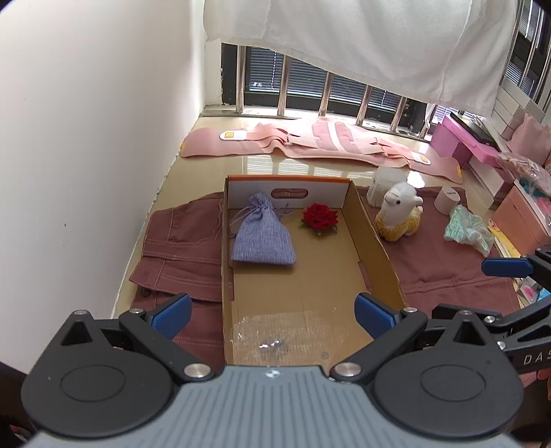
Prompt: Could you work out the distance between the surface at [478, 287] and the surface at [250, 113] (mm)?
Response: Approximately 780 mm

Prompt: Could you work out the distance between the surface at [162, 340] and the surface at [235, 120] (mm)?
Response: Approximately 763 mm

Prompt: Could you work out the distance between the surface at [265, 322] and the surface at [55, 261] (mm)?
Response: Approximately 272 mm

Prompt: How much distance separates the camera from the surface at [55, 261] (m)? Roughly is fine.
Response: Approximately 0.20 m

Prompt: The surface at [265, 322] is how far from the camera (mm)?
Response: Approximately 332 mm

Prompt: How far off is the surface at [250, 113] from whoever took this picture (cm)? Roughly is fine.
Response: Approximately 75 cm

